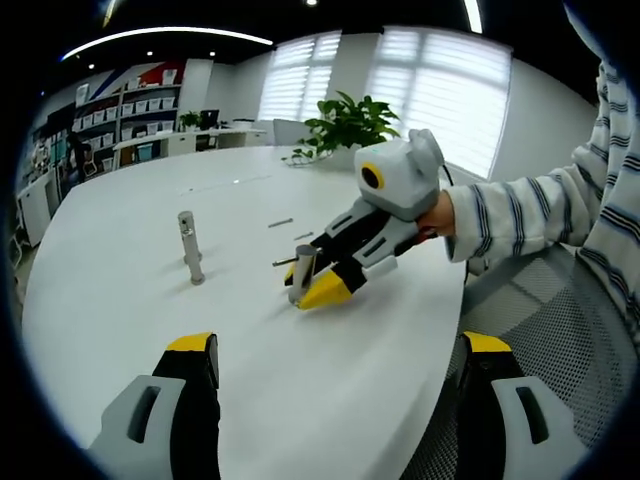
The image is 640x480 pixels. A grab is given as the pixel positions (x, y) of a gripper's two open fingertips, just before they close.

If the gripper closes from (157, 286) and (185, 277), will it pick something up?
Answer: No

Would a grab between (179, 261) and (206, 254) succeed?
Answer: Yes

